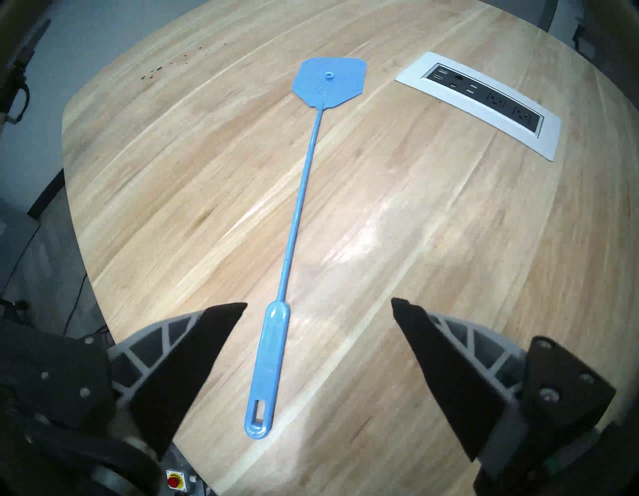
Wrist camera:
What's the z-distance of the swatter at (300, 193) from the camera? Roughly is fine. Around 27cm
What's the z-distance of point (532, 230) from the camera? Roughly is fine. Around 22cm
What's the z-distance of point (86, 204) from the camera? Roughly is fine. Around 31cm
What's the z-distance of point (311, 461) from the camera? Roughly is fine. Around 17cm
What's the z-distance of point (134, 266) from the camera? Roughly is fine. Around 25cm
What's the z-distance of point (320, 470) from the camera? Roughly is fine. Around 16cm
